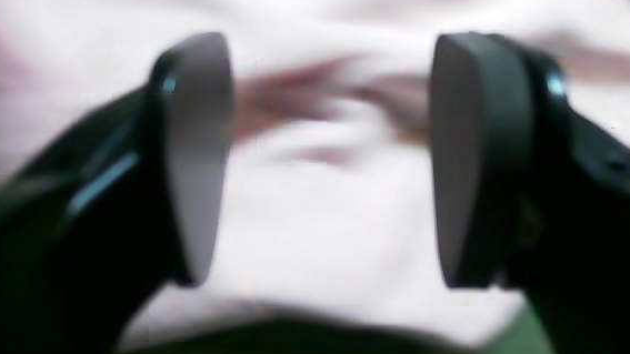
Query: The spot at (x=220, y=321) and the spot at (x=167, y=160): which one is nearer to the camera?
Result: spot at (x=167, y=160)
Query: Need the camera-distance difference: the spot at (x=403, y=325) minus the spot at (x=599, y=139). In cm, please.
Result: 15.4
Query: Looking at this photo, what's the depth of the spot at (x=323, y=323) (cm)?
Result: 22.7
Query: Depth reading at the spot at (x=511, y=147) (cm)?
Result: 8.7
Query: How far into the scene is the spot at (x=105, y=171), counting from the camera (cm)?
Result: 8.1
Query: Please estimate how far the spot at (x=323, y=323) lies from the spot at (x=511, y=147). In cm, please.
Result: 15.4
